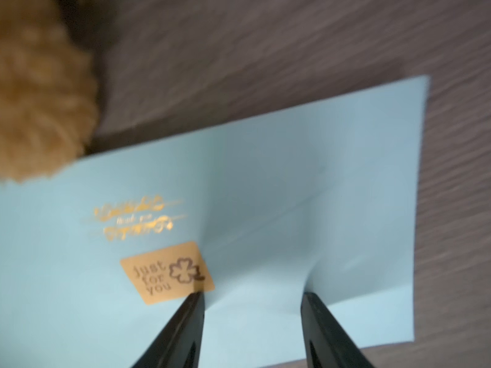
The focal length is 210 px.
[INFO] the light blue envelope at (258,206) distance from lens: 8.3 cm
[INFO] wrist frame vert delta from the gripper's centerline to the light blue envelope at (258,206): Up 4.3 cm
